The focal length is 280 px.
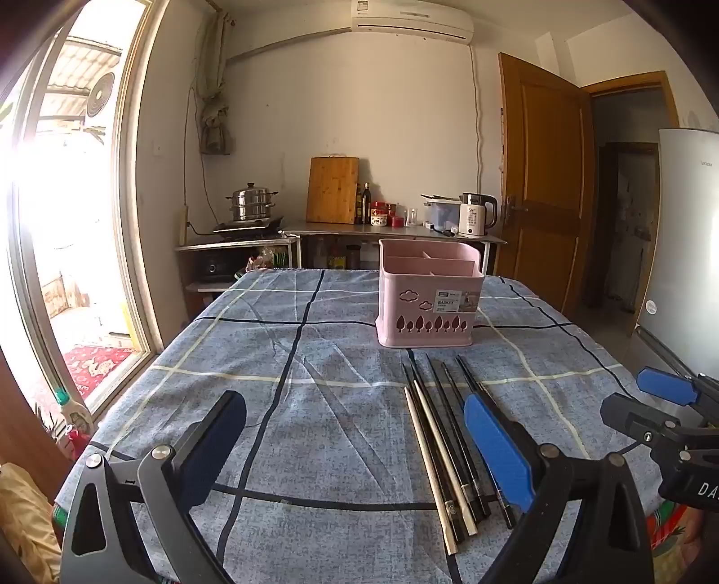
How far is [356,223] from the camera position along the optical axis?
66.09 inches

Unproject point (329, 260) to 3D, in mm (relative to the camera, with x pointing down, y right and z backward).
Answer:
(-340, -167, -1705)

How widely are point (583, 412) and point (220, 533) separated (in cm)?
40.0

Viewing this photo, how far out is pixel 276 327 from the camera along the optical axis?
43.7cm

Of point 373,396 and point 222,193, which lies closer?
point 373,396

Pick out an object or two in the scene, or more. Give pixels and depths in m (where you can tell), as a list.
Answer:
- steamer pot (252, 202): 1.391 m
- white kettle (477, 216): 1.270 m
- fridge (688, 247)
- large window (68, 225)
- basket (429, 297): 0.371 m
- counter (396, 229)

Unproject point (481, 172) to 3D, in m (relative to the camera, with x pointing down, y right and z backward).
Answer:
(-0.975, 0.860, -1.568)

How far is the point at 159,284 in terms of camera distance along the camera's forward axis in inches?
47.88

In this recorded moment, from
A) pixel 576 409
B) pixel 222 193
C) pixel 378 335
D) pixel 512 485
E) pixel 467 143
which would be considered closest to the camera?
pixel 512 485

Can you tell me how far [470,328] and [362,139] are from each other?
1.618m

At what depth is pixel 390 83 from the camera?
133.8cm

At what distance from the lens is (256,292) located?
590 mm

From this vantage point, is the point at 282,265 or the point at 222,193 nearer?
the point at 282,265

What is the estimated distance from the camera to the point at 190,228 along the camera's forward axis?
1.398m

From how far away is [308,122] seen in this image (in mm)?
1474

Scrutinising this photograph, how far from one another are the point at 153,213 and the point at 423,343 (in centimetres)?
145.0

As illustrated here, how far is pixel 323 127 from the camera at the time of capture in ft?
4.887

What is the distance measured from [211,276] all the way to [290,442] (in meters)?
1.557
